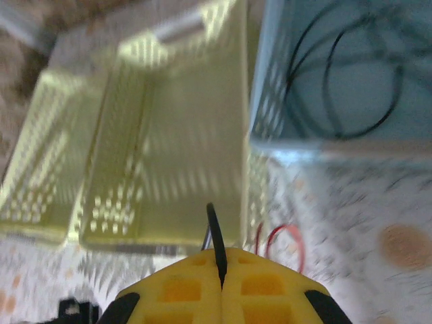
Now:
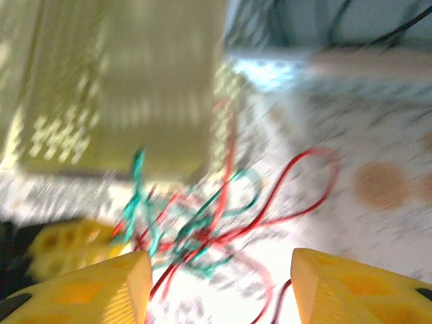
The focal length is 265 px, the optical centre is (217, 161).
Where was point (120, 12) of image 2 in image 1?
[158, 104]
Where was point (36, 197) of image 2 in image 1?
[86, 266]
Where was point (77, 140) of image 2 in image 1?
[124, 215]
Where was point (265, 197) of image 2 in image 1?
[298, 261]
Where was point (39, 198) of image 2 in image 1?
[89, 267]
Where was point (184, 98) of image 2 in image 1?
[216, 173]
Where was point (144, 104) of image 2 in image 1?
[182, 180]
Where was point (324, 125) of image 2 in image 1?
[343, 191]
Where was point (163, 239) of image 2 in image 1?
hidden
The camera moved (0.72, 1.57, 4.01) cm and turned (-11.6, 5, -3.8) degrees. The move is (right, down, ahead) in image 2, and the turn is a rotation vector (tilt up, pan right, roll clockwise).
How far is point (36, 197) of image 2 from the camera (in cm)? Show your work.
Same point in image 1: (86, 266)
Lens distortion: small
Corrected for the turn = (86, 266) rotated by (11.6, -5, 3.8) degrees = (59, 202)
Parallax in x = 59 - 36 = 23 px
Pixels from centre = 59 - 217 = -158 px
Depth = (focal length * move right - pixels from centre * move ahead) / parallax = (265 * 0.72 - (-158) * 4.01) / 23 = (190.8 - (-633.58)) / 23 = 824.38 / 23 = 35.8 cm
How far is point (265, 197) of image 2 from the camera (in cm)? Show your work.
Same point in image 1: (298, 261)
Lens distortion: small
Corrected for the turn = (298, 261) rotated by (11.6, -5, 3.8) degrees = (265, 206)
Parallax in y = 206 - 197 = 9 px, too small to triangulate
Depth by eye ~ 24.2 cm
